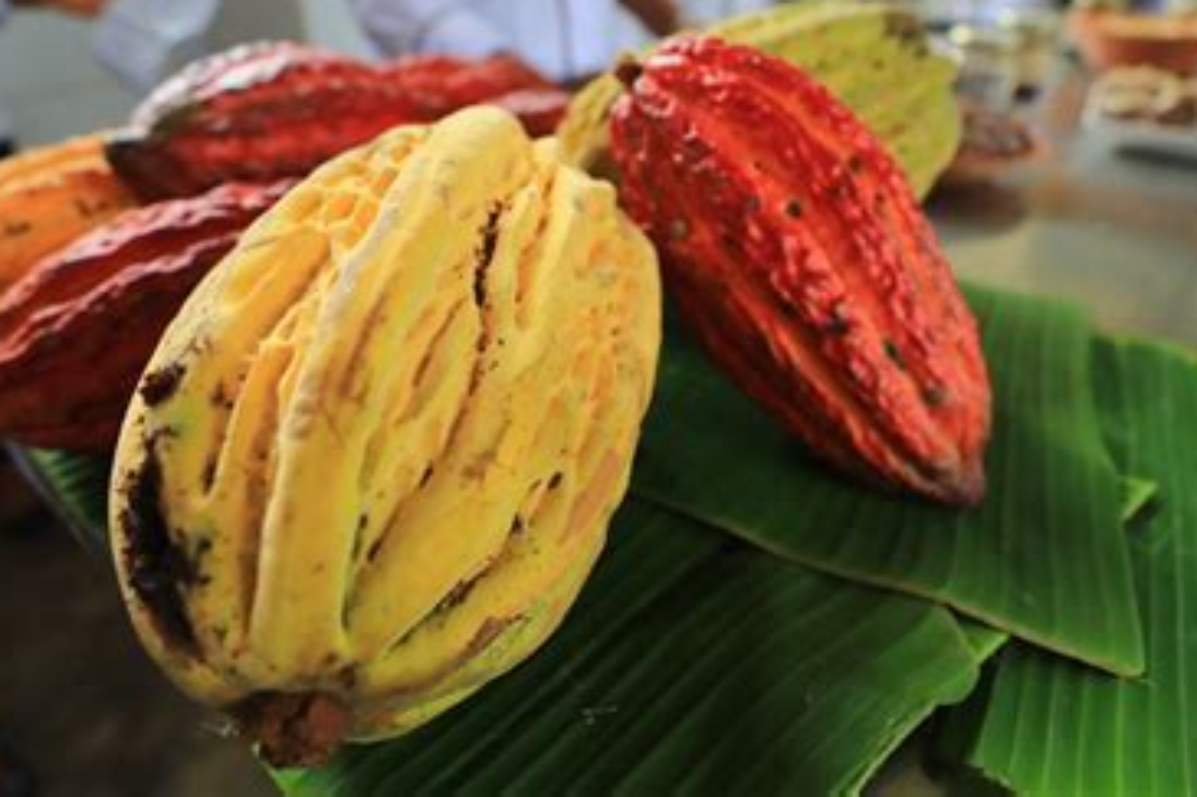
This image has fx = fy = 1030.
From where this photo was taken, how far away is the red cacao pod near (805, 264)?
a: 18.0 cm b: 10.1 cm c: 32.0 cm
c: 32.0 cm
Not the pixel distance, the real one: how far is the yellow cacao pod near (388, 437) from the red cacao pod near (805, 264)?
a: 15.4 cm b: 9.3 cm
a: 15.4 cm
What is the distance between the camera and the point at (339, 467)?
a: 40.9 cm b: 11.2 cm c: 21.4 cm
c: 21.4 cm
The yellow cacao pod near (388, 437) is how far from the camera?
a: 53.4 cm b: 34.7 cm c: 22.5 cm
c: 22.5 cm
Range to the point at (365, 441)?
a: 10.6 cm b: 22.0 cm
b: 22.0 cm
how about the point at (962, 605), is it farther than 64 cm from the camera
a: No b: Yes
a: No
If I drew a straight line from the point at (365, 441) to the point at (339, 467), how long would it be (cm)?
0.9 cm.
